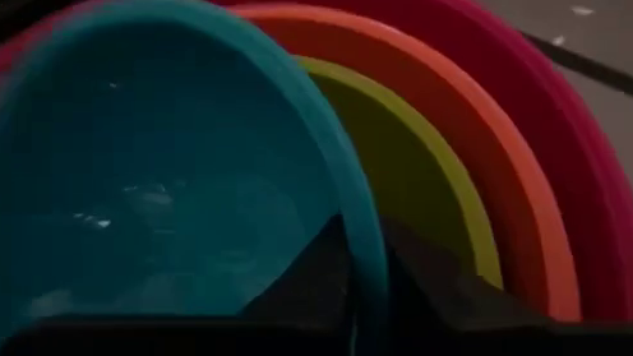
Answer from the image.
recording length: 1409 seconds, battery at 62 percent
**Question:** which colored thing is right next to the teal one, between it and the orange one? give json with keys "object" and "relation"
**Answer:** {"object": "yellow-green bowl", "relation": "between the teal bowl and the orange bowl"}

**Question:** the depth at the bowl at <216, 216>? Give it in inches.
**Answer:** Around 5.6 in.

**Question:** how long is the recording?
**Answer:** 1409 seconds

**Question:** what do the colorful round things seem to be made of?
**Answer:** they look like they're made of plastic.

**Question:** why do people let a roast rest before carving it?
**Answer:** resting helps the meat hold on to its juices when it's cut.

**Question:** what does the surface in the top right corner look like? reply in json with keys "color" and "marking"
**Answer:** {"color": "greyish", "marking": "a dark line running across it"}

